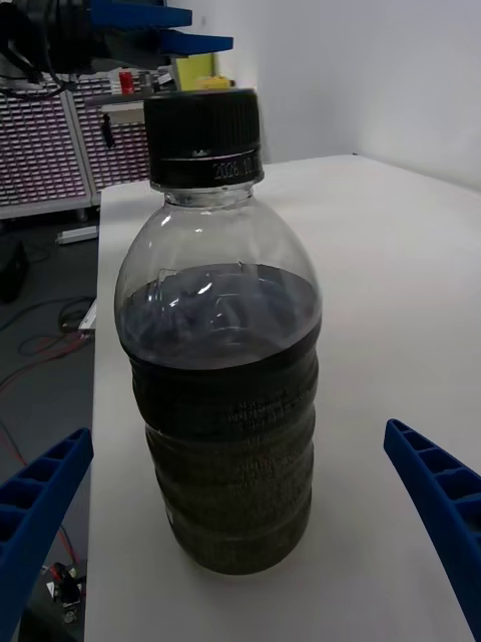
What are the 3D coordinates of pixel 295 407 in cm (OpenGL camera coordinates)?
(1.9, -2.7, -12.7)

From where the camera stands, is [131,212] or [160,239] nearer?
[160,239]

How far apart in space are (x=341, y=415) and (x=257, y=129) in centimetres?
19.0

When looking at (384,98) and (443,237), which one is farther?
(384,98)

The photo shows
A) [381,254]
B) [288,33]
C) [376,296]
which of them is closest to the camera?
[376,296]

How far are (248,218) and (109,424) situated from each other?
191 millimetres

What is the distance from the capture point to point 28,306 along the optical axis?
2219 mm

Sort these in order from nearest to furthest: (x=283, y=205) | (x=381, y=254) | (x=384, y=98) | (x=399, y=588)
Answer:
(x=399, y=588) → (x=381, y=254) → (x=283, y=205) → (x=384, y=98)

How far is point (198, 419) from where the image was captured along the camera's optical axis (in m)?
0.12

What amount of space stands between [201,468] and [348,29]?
3.567ft

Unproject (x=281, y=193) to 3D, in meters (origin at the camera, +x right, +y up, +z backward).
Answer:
(0.079, 0.231, -0.695)

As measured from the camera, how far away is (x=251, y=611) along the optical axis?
0.523ft

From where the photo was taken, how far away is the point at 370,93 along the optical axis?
2.841ft

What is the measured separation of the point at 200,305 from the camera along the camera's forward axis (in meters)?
0.11

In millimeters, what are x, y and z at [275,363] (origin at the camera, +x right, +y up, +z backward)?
(11, -11, -113)

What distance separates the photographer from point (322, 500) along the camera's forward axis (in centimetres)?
19.9

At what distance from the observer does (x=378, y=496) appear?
19.9 centimetres

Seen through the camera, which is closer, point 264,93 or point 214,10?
point 264,93

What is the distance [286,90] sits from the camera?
127.1cm

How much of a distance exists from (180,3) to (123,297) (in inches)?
119.83

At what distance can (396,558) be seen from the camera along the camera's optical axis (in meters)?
0.17

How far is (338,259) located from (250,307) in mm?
364

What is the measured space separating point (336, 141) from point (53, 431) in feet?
4.37
